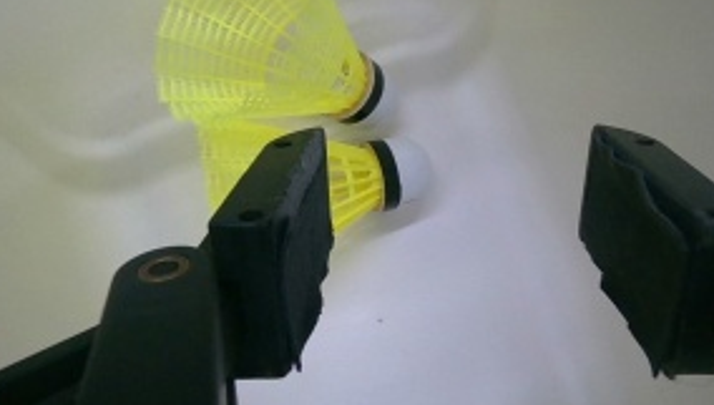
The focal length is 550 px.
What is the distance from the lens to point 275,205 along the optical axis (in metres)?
0.08

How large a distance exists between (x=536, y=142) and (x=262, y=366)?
16.0 cm

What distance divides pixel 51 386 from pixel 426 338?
0.16 meters

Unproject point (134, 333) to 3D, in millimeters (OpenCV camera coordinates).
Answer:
(-25, 15, 67)

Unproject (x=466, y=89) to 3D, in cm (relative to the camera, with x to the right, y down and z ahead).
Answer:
(4.6, -4.7, 22.2)

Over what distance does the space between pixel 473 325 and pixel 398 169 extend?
0.230 feet

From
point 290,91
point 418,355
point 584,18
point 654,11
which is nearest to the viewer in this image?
point 654,11

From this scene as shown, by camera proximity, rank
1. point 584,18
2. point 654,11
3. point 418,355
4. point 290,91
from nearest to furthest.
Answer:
point 654,11 → point 584,18 → point 290,91 → point 418,355

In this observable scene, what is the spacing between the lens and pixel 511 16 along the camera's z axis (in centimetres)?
19.1

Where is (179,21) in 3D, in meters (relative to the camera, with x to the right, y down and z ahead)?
(-0.057, -0.059, 0.182)

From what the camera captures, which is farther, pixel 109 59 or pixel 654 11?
pixel 109 59

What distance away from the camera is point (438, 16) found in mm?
222

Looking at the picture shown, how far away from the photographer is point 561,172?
0.20 m

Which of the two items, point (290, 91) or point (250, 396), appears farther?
point (250, 396)

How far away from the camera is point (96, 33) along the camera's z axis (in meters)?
0.19

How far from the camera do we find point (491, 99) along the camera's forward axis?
0.22 m

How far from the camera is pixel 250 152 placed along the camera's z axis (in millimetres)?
169

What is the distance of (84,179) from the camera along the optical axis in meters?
0.22

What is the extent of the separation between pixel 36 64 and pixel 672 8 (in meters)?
0.19

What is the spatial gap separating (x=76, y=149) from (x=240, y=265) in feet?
0.54

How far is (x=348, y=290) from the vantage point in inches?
8.43

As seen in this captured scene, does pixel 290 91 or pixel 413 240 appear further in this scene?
pixel 413 240

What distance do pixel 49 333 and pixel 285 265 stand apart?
0.561 ft
